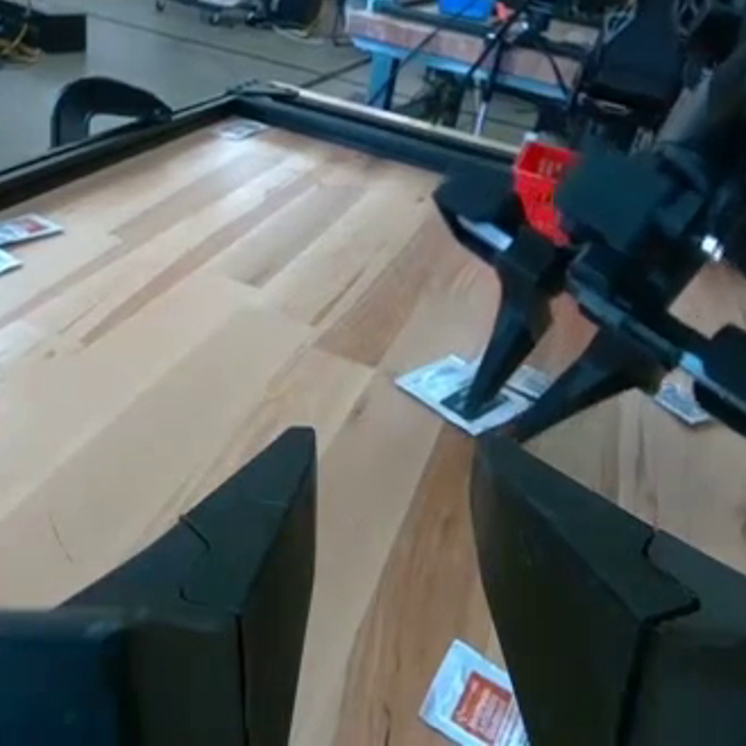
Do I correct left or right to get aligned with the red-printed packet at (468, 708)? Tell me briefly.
That's right.
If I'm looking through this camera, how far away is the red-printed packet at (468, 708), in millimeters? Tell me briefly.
Roughly 239 mm from the viewpoint.
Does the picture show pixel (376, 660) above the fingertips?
No.
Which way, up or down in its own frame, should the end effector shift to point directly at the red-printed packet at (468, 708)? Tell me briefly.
It's down.
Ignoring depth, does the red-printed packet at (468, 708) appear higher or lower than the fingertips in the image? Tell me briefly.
In the image, the red-printed packet at (468, 708) appears lower than the fingertips.
